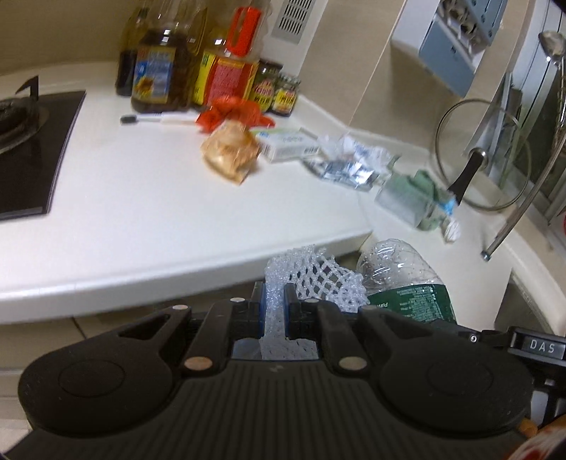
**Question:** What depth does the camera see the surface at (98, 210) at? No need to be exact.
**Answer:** 22 centimeters

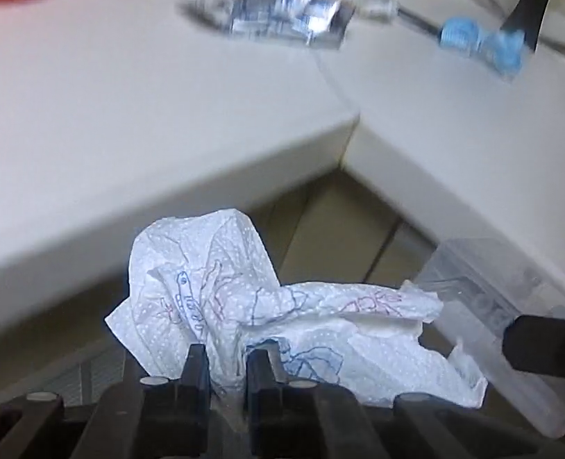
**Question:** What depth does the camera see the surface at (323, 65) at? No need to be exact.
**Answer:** 36 centimeters

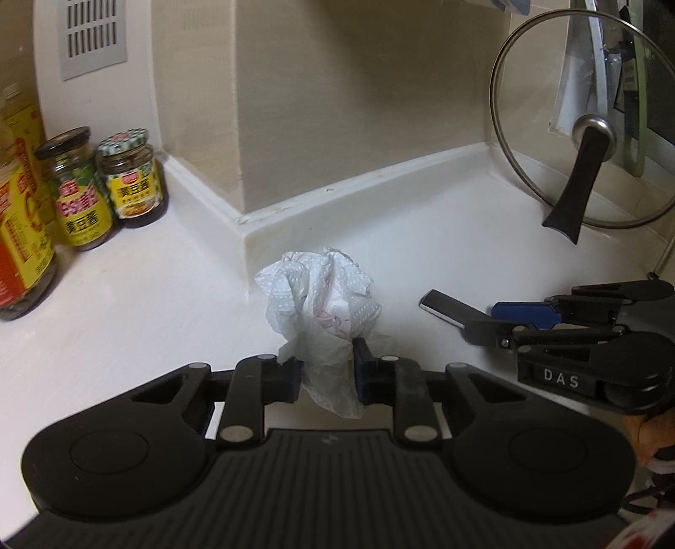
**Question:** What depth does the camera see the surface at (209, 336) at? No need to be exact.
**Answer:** 21 centimeters

